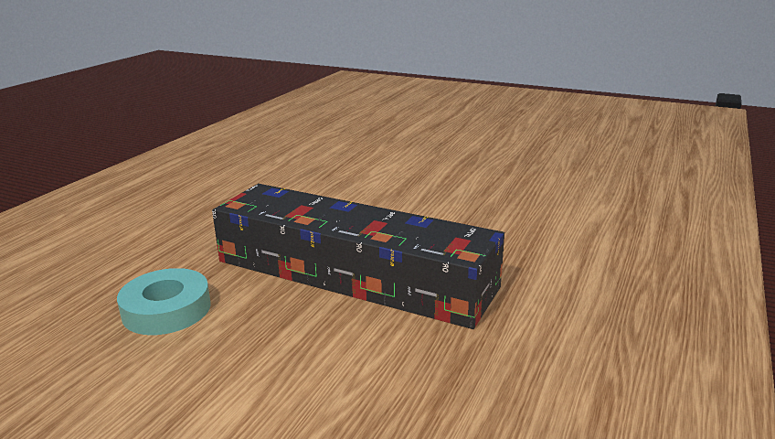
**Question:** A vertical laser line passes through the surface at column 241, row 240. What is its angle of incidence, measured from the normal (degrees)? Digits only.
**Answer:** 90

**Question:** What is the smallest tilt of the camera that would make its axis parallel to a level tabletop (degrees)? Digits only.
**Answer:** 26

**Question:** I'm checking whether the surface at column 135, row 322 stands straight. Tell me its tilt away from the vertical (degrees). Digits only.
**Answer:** 0

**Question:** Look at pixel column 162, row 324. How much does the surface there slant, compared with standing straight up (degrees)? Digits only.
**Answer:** 0

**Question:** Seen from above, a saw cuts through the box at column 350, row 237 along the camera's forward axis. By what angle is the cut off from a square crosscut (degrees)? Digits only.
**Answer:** 27

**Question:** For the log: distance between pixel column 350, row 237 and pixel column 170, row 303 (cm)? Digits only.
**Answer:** 15.0

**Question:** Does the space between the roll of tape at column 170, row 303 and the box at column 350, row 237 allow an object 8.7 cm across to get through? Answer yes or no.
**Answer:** No.

